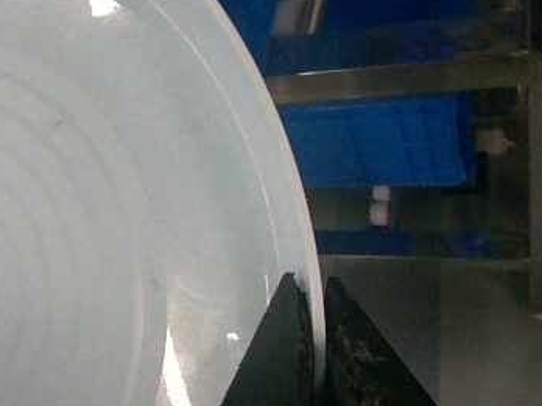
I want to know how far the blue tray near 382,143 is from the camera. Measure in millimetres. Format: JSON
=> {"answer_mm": 809}
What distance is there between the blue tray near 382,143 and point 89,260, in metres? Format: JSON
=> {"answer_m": 0.718}
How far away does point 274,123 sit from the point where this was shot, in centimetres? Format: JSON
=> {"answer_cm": 9.0}
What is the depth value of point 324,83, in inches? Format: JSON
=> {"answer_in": 19.5}
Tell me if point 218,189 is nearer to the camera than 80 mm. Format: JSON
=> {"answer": false}
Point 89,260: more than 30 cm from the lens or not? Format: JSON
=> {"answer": false}
